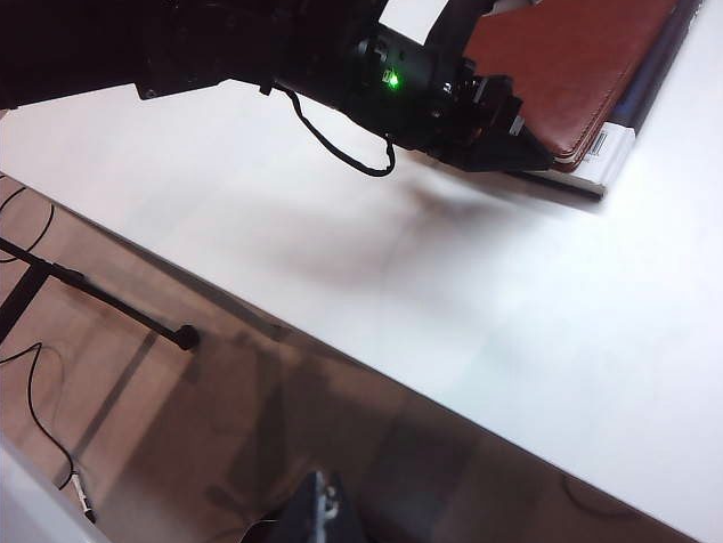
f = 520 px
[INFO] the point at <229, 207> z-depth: 51.4 centimeters
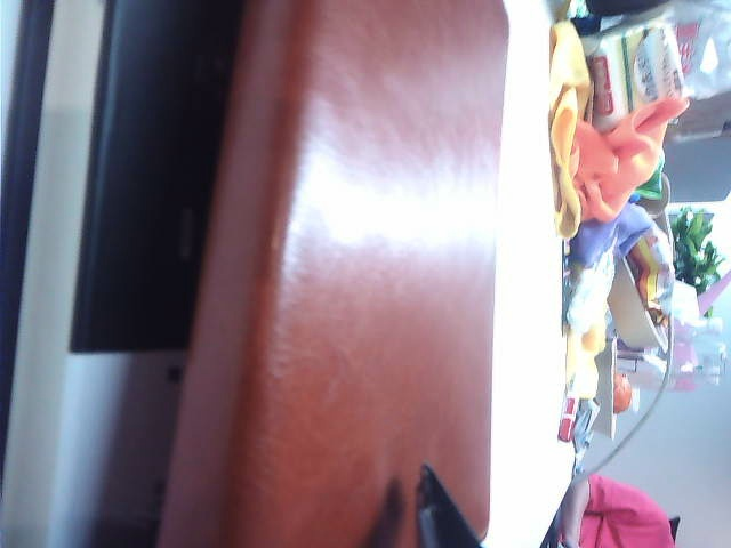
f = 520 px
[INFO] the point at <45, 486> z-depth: 8.0 centimeters
